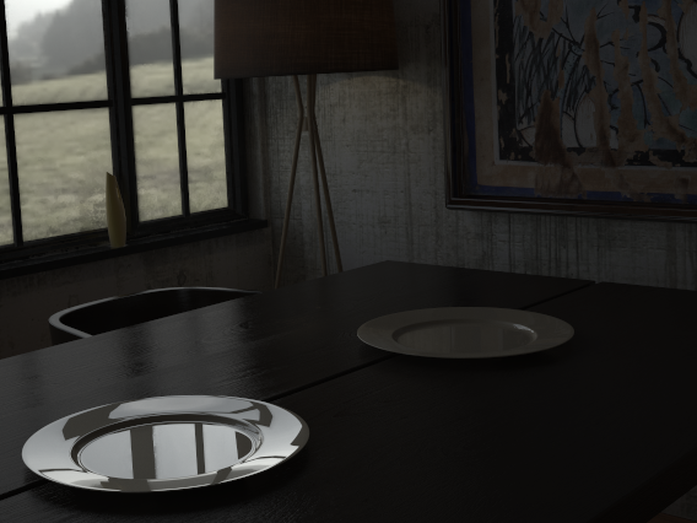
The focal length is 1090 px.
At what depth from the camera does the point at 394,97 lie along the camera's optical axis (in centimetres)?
465

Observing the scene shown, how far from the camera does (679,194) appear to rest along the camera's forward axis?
12.8 feet

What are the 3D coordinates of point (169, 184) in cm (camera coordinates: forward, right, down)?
(484, -80, -34)

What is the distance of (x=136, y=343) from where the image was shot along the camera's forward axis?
2821 millimetres

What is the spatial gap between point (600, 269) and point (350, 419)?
226 cm

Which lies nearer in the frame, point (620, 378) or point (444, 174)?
point (620, 378)

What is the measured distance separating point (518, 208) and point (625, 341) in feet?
5.19

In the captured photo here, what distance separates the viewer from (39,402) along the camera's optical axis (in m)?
2.32

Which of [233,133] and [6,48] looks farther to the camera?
[233,133]

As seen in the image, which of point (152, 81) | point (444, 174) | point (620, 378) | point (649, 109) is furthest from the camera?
point (152, 81)

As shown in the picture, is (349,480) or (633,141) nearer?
(349,480)

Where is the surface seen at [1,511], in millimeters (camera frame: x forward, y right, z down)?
(1732, -560, 405)

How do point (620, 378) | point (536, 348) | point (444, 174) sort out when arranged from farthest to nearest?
point (444, 174), point (536, 348), point (620, 378)

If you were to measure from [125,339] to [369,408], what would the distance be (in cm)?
90

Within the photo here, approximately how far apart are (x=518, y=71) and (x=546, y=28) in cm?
19

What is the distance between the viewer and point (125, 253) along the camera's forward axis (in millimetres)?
4471

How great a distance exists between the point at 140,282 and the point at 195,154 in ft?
2.29

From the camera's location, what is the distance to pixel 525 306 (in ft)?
10.2

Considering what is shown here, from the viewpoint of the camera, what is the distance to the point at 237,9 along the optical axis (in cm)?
410

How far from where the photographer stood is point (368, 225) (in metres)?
4.85

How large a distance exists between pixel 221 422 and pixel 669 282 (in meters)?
2.36

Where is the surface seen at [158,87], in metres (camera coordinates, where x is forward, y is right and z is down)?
(4.74, -0.84, -0.77)

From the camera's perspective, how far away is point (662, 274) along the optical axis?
13.3 ft
